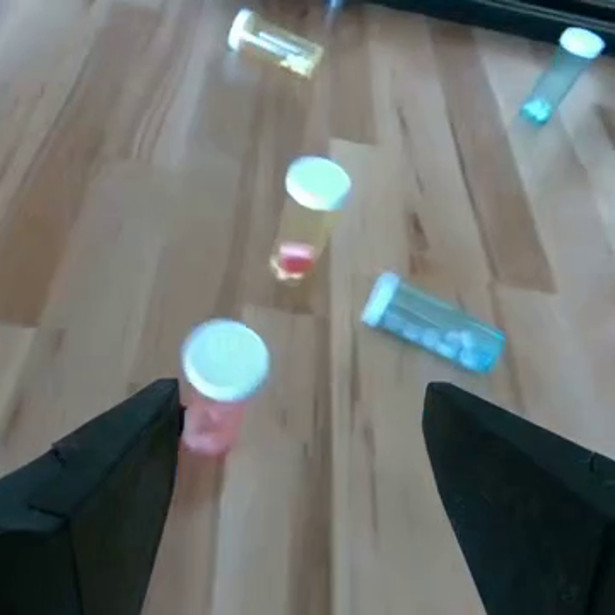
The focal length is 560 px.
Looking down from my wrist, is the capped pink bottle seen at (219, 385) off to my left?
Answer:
yes
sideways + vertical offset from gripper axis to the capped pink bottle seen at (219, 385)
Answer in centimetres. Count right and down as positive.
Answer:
-2.4, 2.5
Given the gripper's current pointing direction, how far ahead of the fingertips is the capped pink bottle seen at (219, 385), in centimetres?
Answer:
5.7
